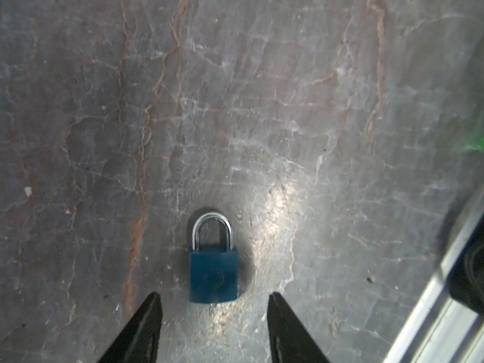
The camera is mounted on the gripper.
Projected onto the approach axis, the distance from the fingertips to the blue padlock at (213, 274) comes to 14mm.
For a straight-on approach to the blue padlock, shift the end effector 1mm right and 4mm up.
